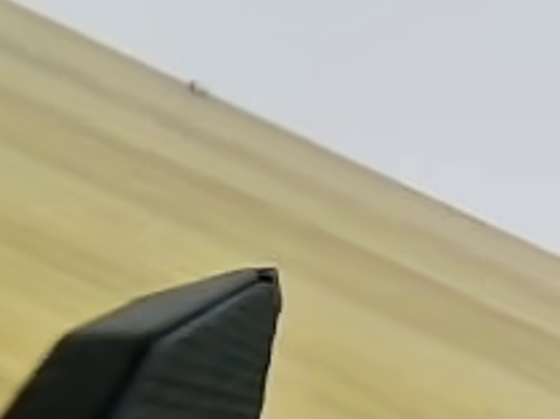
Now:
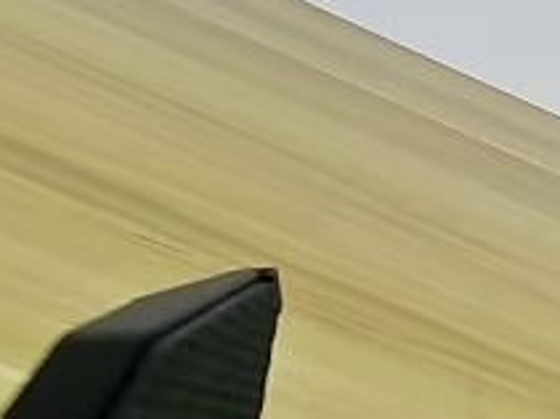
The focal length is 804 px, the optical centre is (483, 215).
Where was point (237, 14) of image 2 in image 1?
[254, 173]
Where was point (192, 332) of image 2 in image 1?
on the gripper
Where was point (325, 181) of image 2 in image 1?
[342, 392]
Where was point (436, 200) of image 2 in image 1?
[460, 402]
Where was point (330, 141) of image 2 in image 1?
[348, 334]
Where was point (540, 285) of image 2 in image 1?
out of view
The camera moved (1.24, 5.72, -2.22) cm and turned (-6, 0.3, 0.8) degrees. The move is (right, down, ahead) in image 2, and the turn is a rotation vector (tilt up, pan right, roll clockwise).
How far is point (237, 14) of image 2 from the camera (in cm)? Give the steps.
Match in image 1: (254, 173)
Lens distortion: small
With the camera's turn undone = (254, 173) rotated by (6, -0.3, -0.8) degrees = (246, 91)
Disparity in y = 91 − 14 = 77 px
Pixels from centre = 91 − 215 = -124 px
Depth = (focal length × move down − pixels from centre × move ahead) / disparity = (804 × 5.72 − (-124) × (-2.22)) / 77 = (4598.88 − 275.28) / 77 = 4323.6 / 77 = 56.2 cm
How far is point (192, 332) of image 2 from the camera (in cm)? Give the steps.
Match in image 1: it moves with the camera, so can't triangulate
Depth by eye ≈ 7.8 cm
